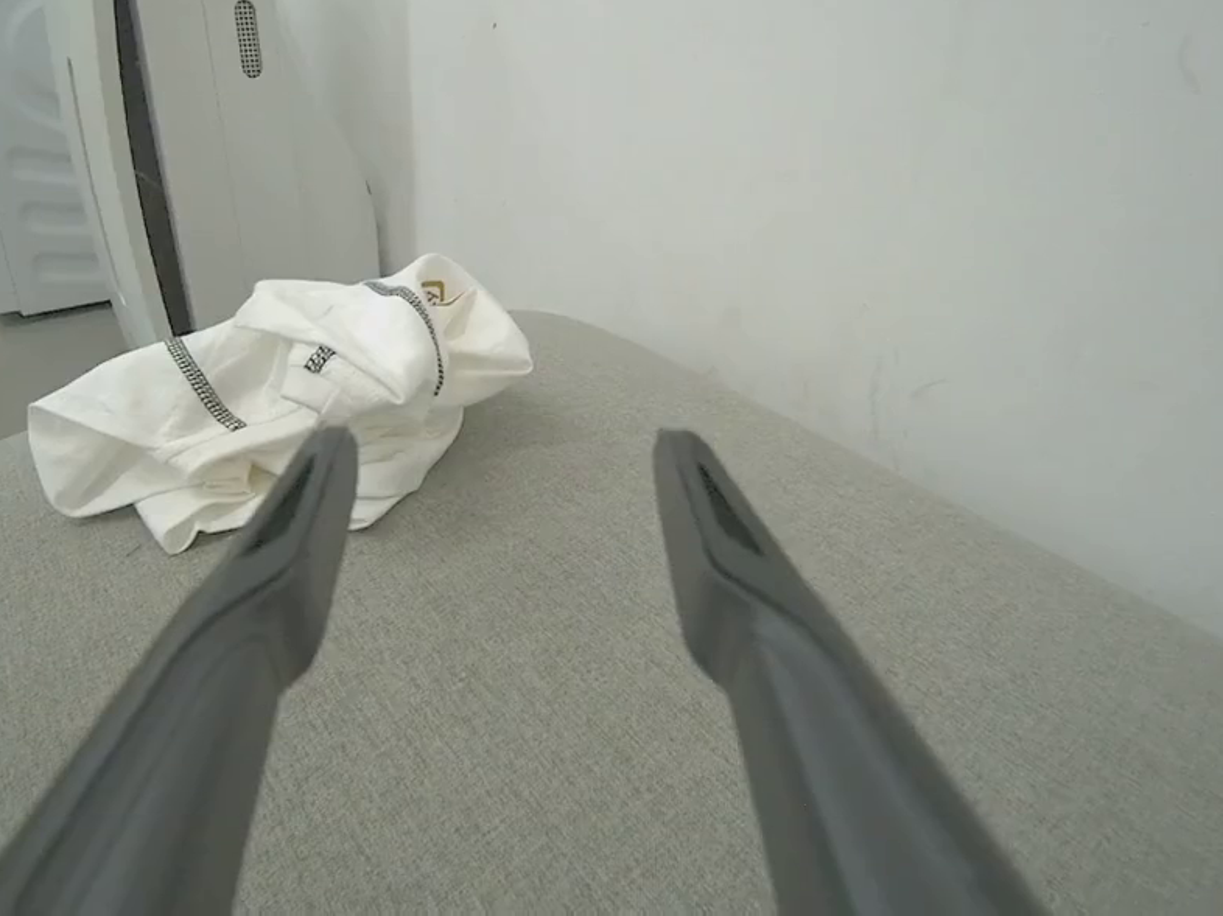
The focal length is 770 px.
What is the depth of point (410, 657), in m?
0.295
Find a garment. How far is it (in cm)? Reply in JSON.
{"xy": [171, 431], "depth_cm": 37.9}
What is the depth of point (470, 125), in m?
0.981
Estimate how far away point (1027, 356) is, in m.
0.508
